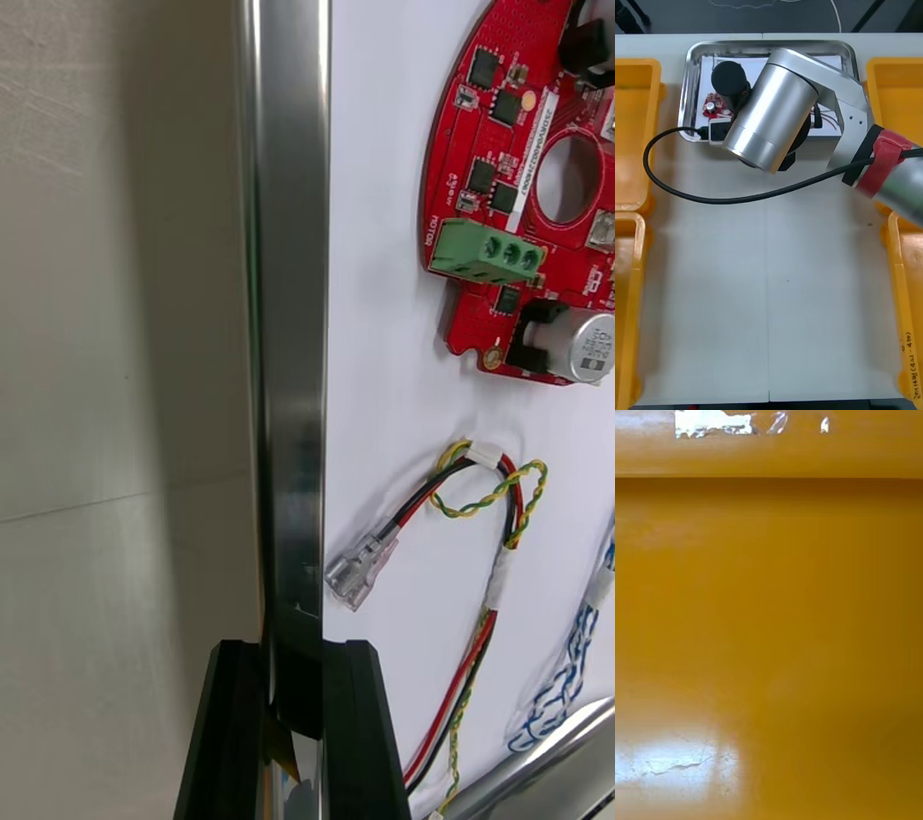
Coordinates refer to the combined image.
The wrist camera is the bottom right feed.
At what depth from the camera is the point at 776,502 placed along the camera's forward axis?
0.173 m

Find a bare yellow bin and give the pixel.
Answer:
(801,656)

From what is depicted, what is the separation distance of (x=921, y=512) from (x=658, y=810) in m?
0.171

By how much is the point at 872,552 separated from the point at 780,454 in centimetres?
7.8

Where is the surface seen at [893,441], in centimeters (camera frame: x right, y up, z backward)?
(2.6, 3.6, -10.5)

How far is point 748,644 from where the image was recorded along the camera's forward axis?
192mm

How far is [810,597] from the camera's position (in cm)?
18.4

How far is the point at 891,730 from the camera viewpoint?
20.3 centimetres

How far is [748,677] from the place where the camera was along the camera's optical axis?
0.644 ft

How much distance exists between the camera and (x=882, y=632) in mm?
188

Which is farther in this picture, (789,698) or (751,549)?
(789,698)

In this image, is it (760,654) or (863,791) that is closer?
(760,654)

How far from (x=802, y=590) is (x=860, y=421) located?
85mm

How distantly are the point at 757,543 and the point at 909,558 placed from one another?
0.178ft

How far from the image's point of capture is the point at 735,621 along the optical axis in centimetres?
18.8

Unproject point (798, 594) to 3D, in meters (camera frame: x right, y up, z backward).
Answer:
(0.011, 0.007, -0.184)

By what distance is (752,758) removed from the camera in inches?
8.28

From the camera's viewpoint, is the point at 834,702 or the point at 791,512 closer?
the point at 791,512
